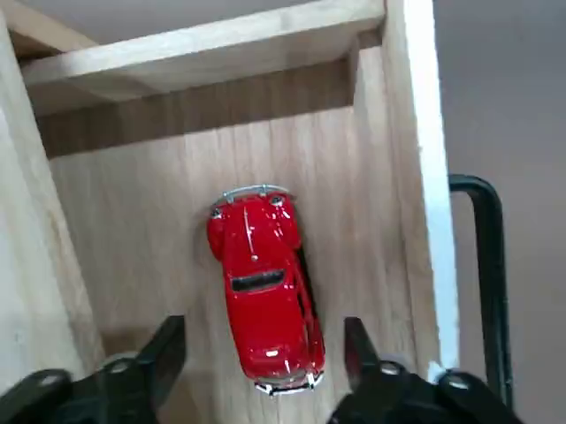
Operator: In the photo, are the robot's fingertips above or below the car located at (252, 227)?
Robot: below
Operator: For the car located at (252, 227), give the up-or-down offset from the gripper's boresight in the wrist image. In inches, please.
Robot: 1.7 inches up
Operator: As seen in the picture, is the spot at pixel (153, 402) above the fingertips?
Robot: no
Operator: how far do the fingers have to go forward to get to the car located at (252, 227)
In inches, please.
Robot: 0.9 inches
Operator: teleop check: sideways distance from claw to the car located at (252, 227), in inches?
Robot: 0.3 inches left
